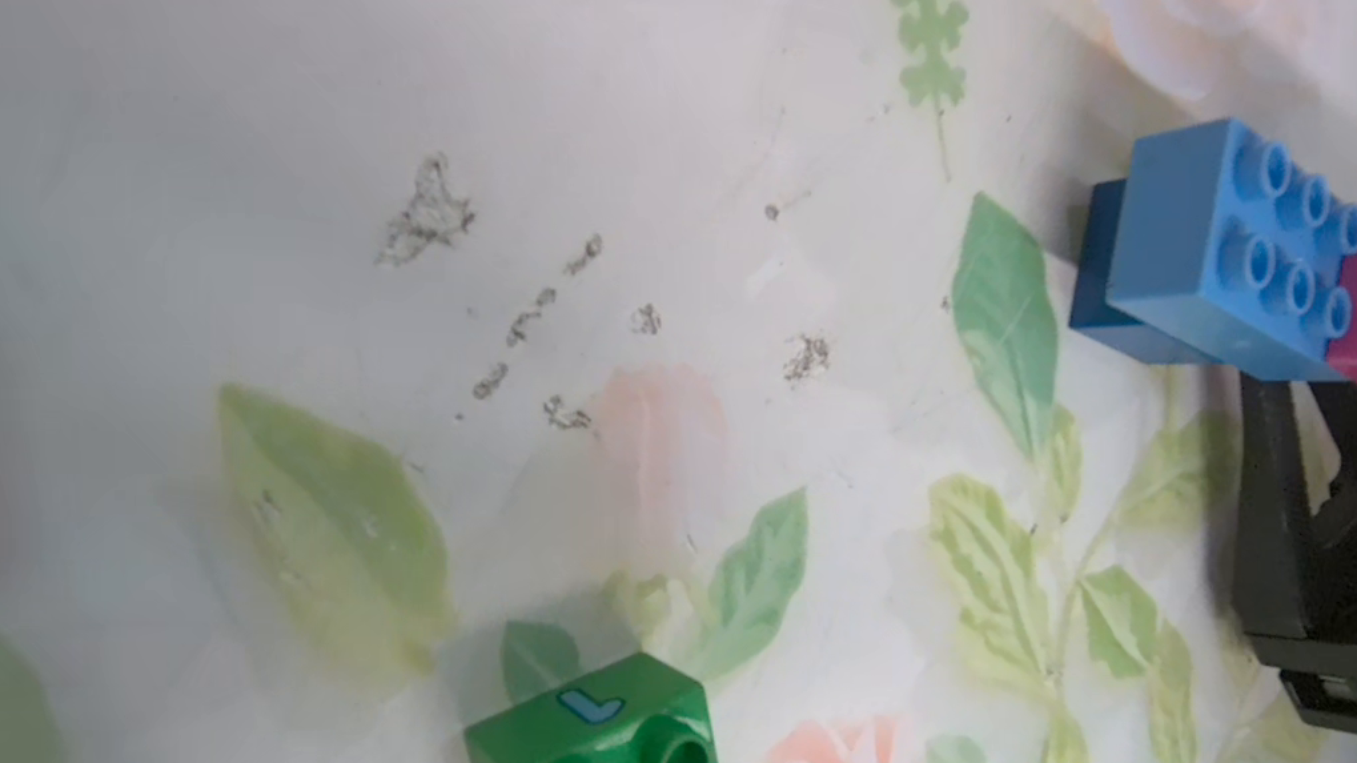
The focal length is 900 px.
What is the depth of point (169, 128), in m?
0.109
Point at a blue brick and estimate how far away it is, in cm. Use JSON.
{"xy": [1232, 236], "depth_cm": 17.2}
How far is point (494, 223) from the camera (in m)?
0.132
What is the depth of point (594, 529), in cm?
14.4
